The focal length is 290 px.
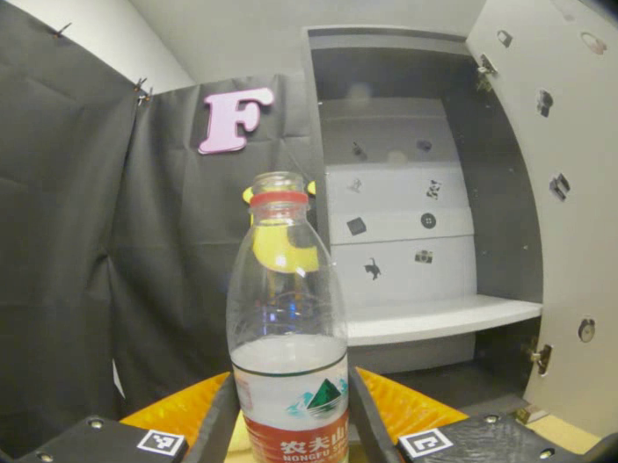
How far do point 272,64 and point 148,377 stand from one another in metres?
2.785

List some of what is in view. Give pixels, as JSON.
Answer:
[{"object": "cabinet door", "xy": [599, 204]}]

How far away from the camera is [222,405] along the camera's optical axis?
0.099m

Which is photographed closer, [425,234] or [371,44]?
[371,44]

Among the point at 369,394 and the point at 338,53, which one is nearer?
the point at 369,394

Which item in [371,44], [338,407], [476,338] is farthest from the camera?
[476,338]

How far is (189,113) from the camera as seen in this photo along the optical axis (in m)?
0.978

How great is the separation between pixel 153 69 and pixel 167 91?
38.15 inches

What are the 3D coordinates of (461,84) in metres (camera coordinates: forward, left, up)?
(0.552, -0.408, 0.434)

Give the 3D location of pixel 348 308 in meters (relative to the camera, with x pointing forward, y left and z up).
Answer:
(0.618, -0.093, -0.204)

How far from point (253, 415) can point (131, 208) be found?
38.29 inches

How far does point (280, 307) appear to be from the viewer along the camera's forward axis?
111 millimetres

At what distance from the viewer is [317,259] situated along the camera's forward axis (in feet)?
0.411

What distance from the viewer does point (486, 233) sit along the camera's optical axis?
58.0 centimetres

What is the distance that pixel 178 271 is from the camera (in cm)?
81.3

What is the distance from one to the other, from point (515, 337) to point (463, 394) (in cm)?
17.1

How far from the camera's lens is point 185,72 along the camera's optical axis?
203.2 cm

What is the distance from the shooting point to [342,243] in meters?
0.682
